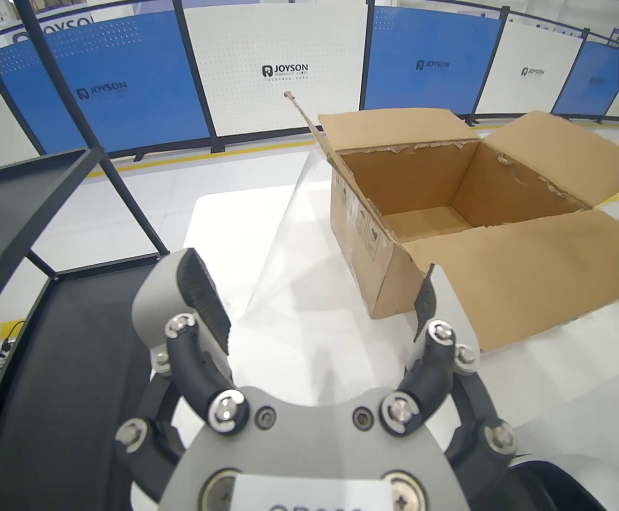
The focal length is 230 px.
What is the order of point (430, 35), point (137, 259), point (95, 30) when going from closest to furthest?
point (137, 259)
point (95, 30)
point (430, 35)

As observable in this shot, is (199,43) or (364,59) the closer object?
(199,43)

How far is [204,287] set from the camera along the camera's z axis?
10.6 centimetres

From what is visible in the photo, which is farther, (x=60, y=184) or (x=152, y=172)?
(x=152, y=172)

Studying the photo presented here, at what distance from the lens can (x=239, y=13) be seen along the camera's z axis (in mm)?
1664

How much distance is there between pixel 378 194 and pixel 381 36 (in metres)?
2.521

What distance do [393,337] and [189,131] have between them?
2.599 meters

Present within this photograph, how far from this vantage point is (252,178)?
194.8cm

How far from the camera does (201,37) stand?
168.8 cm

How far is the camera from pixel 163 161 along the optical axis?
2.229 meters

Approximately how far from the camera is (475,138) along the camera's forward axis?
42.6 cm

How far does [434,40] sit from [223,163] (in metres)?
2.413

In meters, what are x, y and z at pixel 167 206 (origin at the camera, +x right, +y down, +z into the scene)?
(-1.097, -0.380, 1.707)

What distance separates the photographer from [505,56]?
2.348m

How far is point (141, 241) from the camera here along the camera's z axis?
1447mm

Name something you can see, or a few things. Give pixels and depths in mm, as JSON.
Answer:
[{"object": "black rack", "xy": [73, 338], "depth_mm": 556}, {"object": "box", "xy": [459, 203], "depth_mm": 516}]

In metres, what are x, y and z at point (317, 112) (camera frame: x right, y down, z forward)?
(0.044, -1.477, 2.334)

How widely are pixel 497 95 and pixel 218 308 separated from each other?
3.986m
